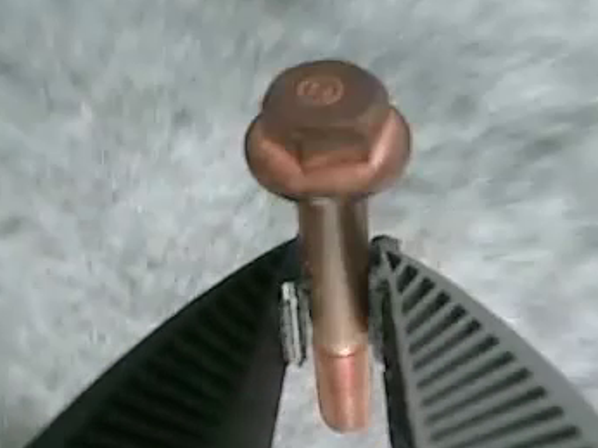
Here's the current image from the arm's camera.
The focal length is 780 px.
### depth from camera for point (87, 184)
21.4 cm

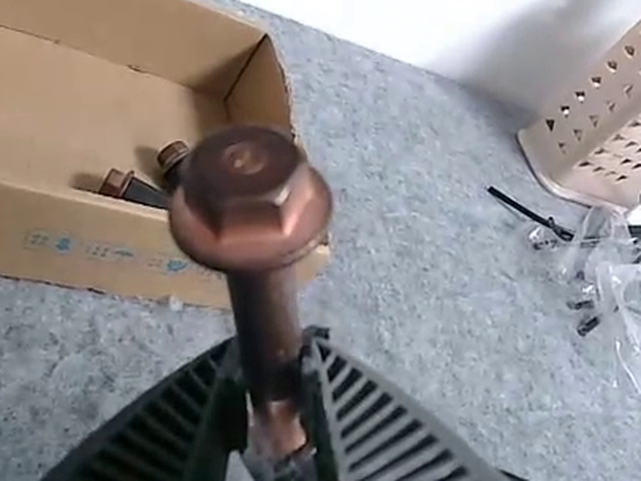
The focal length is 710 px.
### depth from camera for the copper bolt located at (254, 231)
9.4 cm

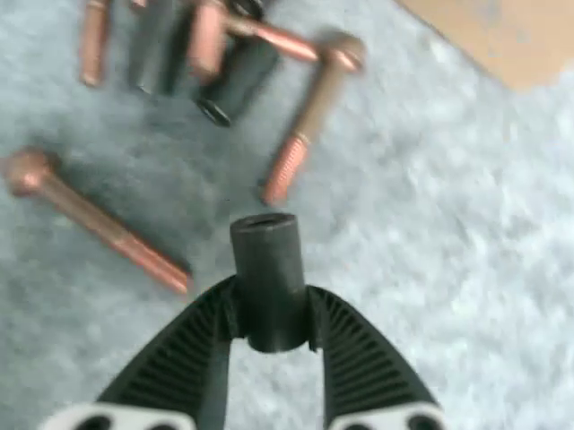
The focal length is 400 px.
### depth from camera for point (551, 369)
16.6 cm

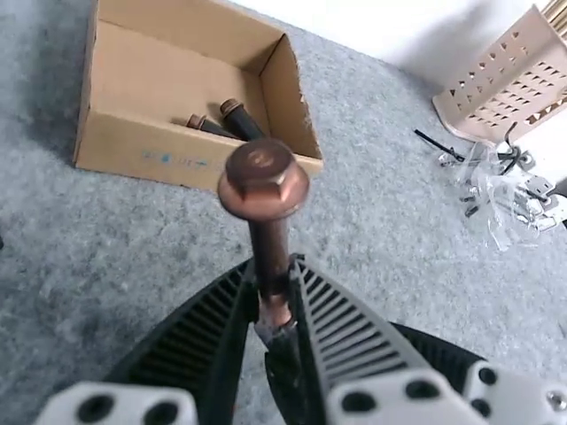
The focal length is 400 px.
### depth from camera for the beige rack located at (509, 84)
48.9 cm

